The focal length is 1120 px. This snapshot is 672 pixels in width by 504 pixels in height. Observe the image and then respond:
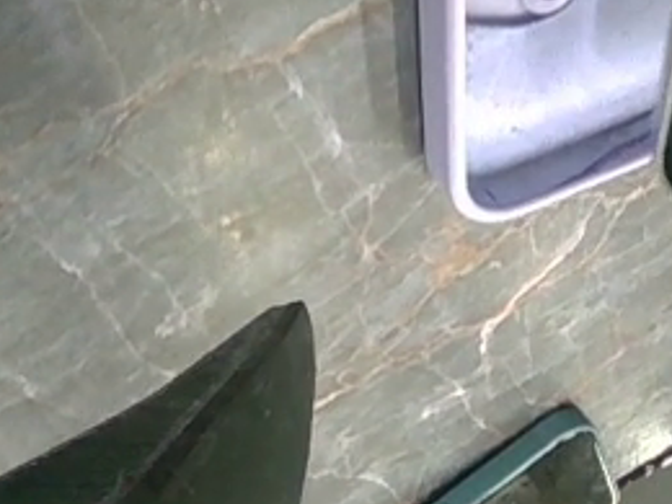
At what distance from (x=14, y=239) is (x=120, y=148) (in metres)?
0.02

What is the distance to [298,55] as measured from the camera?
0.17 metres

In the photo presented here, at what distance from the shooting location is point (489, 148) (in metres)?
0.20

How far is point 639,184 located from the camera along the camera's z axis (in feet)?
0.78

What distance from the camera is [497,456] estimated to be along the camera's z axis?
0.28 m

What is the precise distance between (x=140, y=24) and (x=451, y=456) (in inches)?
6.15

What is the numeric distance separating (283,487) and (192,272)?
69 mm

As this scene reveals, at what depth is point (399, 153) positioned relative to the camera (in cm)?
19.5

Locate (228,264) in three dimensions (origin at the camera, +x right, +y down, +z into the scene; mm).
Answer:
(-17, 2, 195)

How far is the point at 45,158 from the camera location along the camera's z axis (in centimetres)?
16.4

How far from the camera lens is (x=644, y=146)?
0.688 ft

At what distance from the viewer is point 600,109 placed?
0.21 m

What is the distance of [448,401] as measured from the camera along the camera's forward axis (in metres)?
0.26

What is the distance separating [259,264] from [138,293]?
0.069 ft

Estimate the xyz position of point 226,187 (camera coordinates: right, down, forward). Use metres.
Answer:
(-0.016, -0.010, 0.182)

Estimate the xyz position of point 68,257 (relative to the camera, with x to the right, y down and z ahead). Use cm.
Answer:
(-3.9, 0.0, 17.7)
